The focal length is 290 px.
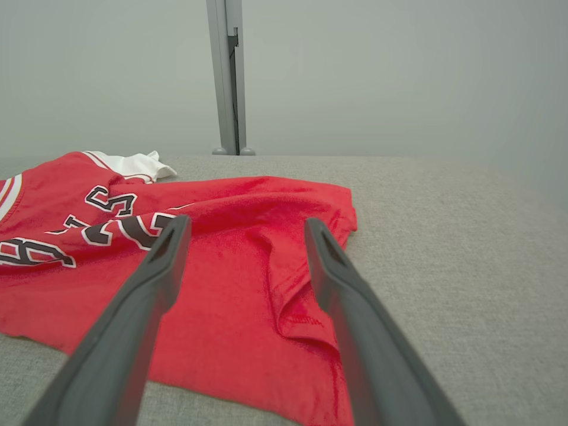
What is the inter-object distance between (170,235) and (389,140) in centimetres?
67.8

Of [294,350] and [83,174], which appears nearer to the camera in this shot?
[294,350]

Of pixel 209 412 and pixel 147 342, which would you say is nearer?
pixel 147 342

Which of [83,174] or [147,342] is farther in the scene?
[83,174]

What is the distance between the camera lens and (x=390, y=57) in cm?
58.0

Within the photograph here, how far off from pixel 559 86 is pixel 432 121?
241mm

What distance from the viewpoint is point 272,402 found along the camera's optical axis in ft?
0.51

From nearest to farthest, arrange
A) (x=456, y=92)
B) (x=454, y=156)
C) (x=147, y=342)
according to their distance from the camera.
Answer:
(x=147, y=342) < (x=456, y=92) < (x=454, y=156)

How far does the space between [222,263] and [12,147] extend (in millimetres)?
866

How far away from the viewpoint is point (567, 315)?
0.22 m

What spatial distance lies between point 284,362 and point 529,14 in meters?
0.72

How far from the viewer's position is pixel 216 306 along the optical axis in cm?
19.5

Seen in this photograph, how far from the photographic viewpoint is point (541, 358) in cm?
18.9

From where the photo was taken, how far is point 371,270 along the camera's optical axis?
0.781ft

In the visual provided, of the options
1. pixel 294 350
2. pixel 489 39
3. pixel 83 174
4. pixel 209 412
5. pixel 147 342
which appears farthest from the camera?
pixel 489 39

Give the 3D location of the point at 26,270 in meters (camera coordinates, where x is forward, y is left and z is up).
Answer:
(0.201, 0.202, -0.046)

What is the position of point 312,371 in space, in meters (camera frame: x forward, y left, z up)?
(0.166, -0.016, -0.090)

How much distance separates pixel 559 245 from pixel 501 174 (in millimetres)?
143

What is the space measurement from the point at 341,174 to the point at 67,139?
720mm

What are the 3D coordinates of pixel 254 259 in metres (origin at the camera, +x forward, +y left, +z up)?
(0.235, 0.025, -0.038)

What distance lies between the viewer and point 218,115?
65.0 centimetres

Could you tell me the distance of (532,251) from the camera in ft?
0.88

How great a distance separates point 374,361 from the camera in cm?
6.3
